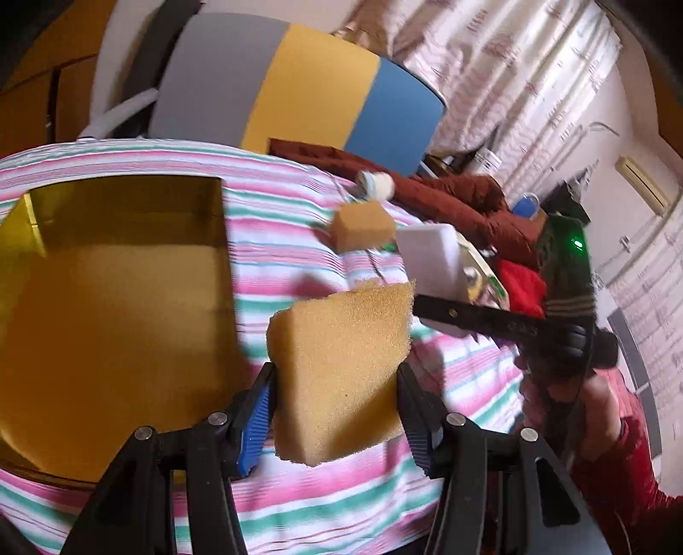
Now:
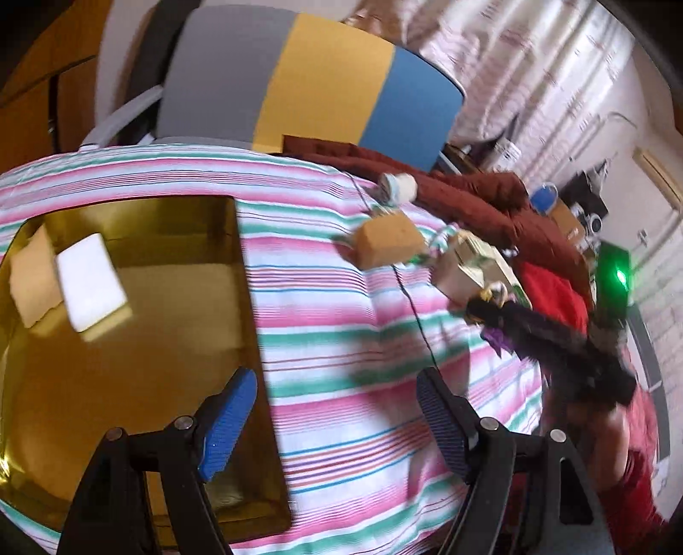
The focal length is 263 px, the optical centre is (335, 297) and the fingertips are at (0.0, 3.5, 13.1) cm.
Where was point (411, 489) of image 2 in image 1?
[389, 461]
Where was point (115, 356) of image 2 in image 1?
[97, 323]
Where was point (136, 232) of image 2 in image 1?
[127, 214]
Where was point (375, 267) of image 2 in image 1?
[350, 251]
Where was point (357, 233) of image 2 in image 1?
[333, 220]
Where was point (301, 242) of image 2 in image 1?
[281, 225]
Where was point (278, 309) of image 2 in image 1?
[255, 279]
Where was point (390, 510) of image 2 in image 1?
[368, 483]
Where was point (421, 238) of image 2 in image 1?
[394, 223]
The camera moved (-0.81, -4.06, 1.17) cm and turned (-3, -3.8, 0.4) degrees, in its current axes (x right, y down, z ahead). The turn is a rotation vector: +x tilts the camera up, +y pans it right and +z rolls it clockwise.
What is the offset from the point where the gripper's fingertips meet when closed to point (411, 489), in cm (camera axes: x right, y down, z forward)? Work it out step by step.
Match in image 1: (389, 461)
Lens distortion: too large to triangulate
Estimated depth ≈ 17.7 cm
Right of the camera ≈ 6.6 cm
Down from the camera ≈ 16.8 cm
Offset = (right, down, depth) - fingertips = (6.6, 16.8, 17.7) - (0.0, 3.5, 13.1) = (6.6, 13.3, 4.6) cm
Would the fingertips close on that exact spot? no
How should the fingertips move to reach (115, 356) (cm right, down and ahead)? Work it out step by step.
Match in image 1: (97, 323)
Lens distortion: too large to triangulate
Estimated depth ≈ 15.2 cm
Right of the camera ≈ -17.8 cm
Down from the camera ≈ 4.7 cm
Offset = (right, down, depth) - fingertips = (-17.8, 4.7, 15.2) - (0.0, 3.5, 13.1) = (-17.8, 1.2, 2.1) cm
Would the fingertips close on that exact spot? no
